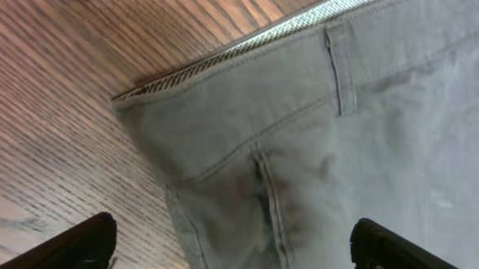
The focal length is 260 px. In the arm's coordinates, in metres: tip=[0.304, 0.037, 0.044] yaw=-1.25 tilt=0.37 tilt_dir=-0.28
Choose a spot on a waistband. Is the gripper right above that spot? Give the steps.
Waistband: pixel (282, 87)
Spot straight below the gripper: (214, 181)
Gap right in the picture: about 0.035 m
Gap up in the picture: about 0.053 m
Picture right, in the arm's axes = (cos(yaw), sin(yaw)) = (cos(-1.25), sin(-1.25)) = (0.315, -0.949)
Picture up, in the arm's axes = (-sin(yaw), cos(yaw)) = (0.949, 0.315)
Move = gap right * picture right + gap up * picture up = 0.035 * (0.315, -0.949) + 0.053 * (0.949, 0.315) = (0.061, -0.017) m
Goal = tip + move = (0.304, 0.037) + (0.061, -0.017) = (0.365, 0.020) m
Length of the move = sqrt(0.061^2 + (-0.017)^2) = 0.063 m
Lined up (within 0.02 m)? 0.063 >= 0.02, so no
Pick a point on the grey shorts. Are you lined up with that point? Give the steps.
Grey shorts: pixel (327, 131)
Spot straight below the gripper: (214, 181)
Gap right in the picture: about 0.064 m
Gap up in the picture: about 0.028 m
Picture right, in the arm's axes = (cos(yaw), sin(yaw)) = (cos(-1.25), sin(-1.25)) = (0.315, -0.949)
Picture up, in the arm's axes = (-sin(yaw), cos(yaw)) = (0.949, 0.315)
Move = gap right * picture right + gap up * picture up = 0.064 * (0.315, -0.949) + 0.028 * (0.949, 0.315) = (0.047, -0.052) m
Goal = tip + move = (0.304, 0.037) + (0.047, -0.052) = (0.351, -0.015) m
Length of the move = sqrt(0.047^2 + (-0.052)^2) = 0.070 m
Lined up (within 0.02 m)? 0.070 >= 0.02, so no
